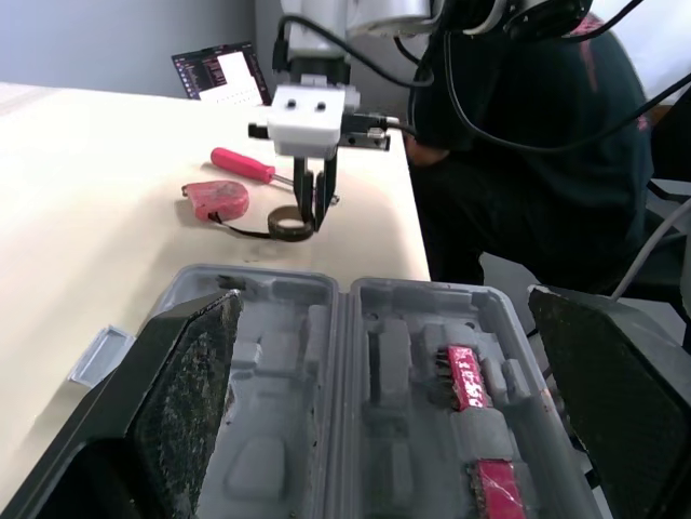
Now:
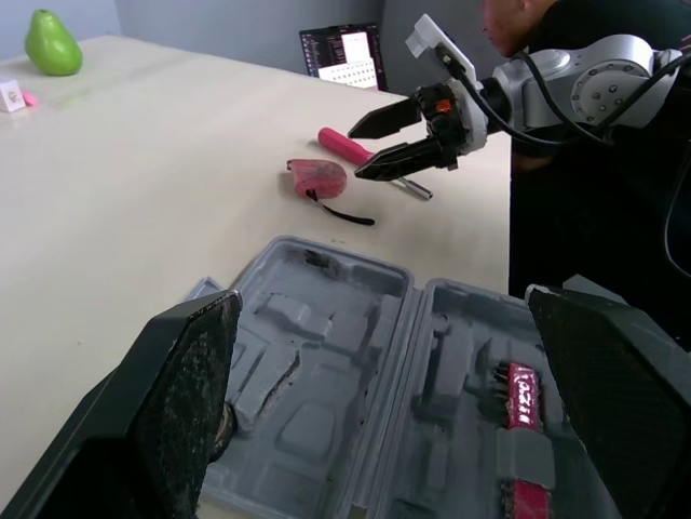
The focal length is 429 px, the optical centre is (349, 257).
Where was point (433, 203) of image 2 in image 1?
[341, 207]
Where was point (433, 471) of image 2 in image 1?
[398, 475]
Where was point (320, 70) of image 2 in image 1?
[200, 94]
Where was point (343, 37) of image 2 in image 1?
[219, 58]
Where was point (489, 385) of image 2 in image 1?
[433, 373]
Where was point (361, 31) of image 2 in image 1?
[237, 51]
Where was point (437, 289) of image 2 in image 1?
[363, 289]
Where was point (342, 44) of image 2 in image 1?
[220, 66]
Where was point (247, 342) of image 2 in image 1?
hidden
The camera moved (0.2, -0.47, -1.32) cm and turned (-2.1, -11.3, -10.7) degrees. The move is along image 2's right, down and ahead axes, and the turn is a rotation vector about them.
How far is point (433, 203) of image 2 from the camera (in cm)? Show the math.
In image 1: (341, 207)
Lens distortion: small
Corrected for the turn = (341, 207) rotated by (2.1, 11.3, 10.7) degrees = (437, 197)
Shift in y = 197 − 203 = -6 px, too small to triangulate
Depth ≈ 44.3 cm
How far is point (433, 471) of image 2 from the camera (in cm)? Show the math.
In image 1: (398, 475)
Lens distortion: small
Corrected for the turn = (398, 475) rotated by (2.1, 11.3, 10.7) degrees = (443, 476)
Shift in x = 443 − 433 = 10 px
Pixels from centre = 443 − 349 = 94 px
Depth = (focal length × move right − pixels from centre × move ahead) ÷ shift = (429 × 0.2 − 94 × (-1.32)) ÷ 10 = (85.8 − (-124.08)) ÷ 10 = 209.88 ÷ 10 = 21.0 cm
